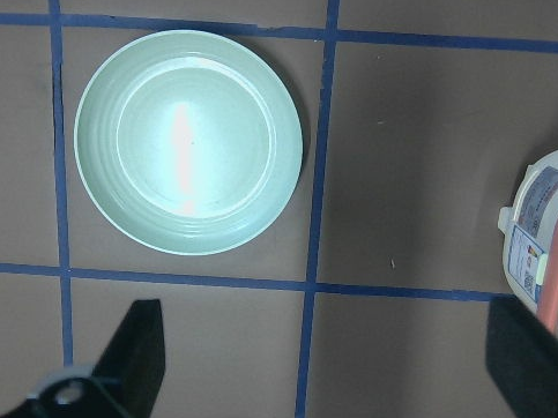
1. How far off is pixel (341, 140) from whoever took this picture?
About 0.484 metres.
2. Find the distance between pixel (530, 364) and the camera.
About 0.125 metres.
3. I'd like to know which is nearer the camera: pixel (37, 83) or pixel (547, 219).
Pixel (547, 219).
